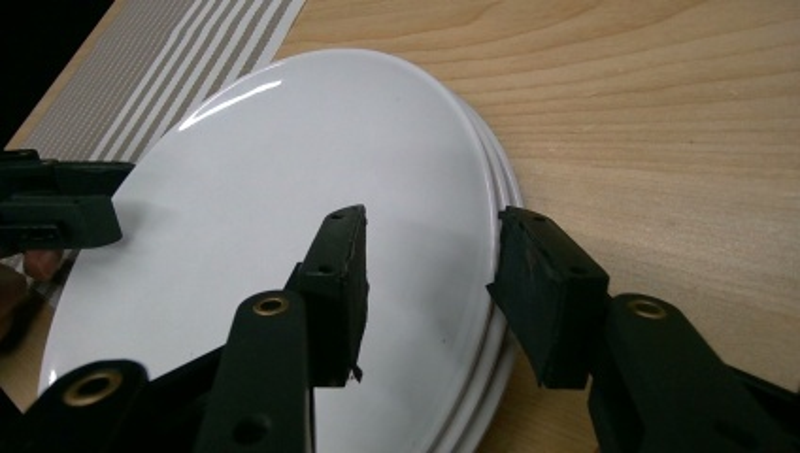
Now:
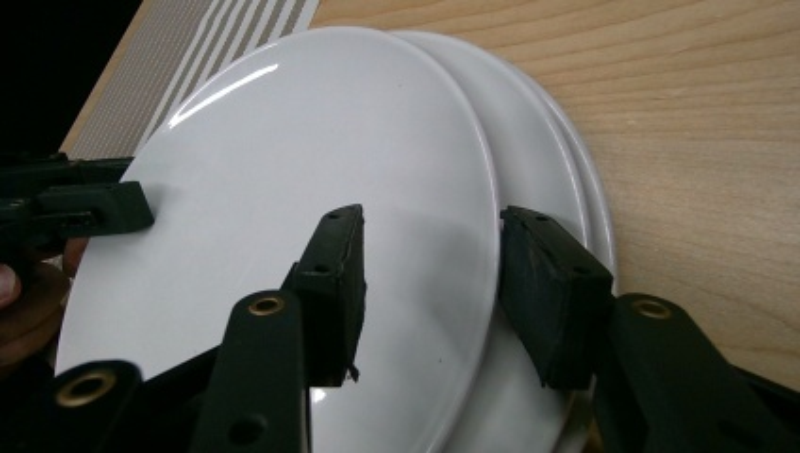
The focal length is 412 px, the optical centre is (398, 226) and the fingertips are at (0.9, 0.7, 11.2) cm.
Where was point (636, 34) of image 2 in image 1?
[559, 79]
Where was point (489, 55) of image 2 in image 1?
[442, 86]
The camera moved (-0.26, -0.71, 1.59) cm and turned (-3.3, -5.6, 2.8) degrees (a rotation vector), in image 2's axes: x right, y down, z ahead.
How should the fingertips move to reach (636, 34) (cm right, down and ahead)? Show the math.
Same point in image 1: (559, 79)
Lens distortion: small, but there's too little parallax to triangulate reliably
Estimated depth ≈ 13.3 cm
Right of the camera ≈ 7.8 cm
Down from the camera ≈ -6.3 cm
Offset = (right, down, depth) − fingertips = (7.8, -6.3, 13.3) − (0.9, 0.7, 11.2) = (6.9, -7.0, 2.1) cm
Between the fingers? no
